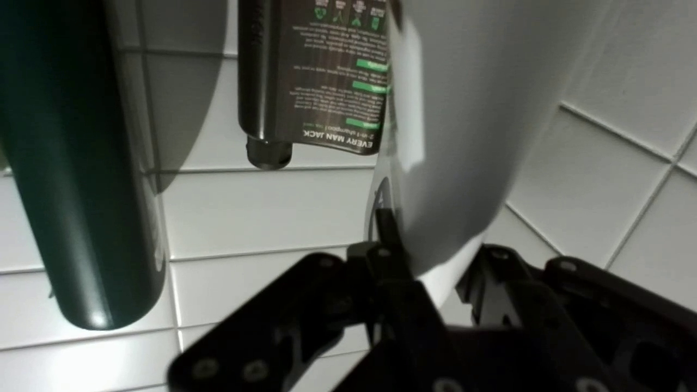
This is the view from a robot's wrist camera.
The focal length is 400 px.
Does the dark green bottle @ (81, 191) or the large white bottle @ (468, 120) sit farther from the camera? Seen from the camera, of the dark green bottle @ (81, 191) and the large white bottle @ (468, 120) the further one is the dark green bottle.
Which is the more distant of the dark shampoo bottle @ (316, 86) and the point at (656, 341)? Between the point at (656, 341) and the dark shampoo bottle @ (316, 86), the one that lies farther from the camera is the dark shampoo bottle @ (316, 86).
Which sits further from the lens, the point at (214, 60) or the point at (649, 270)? Ranking the point at (649, 270) and the point at (214, 60) by depth, the farther comes out as the point at (214, 60).
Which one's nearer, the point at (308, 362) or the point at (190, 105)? Between the point at (308, 362) and the point at (190, 105), the lens is nearest to the point at (308, 362).
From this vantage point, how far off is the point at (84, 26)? Seen from the camera, the point at (84, 26) lies at a depth of 13.2 centimeters.
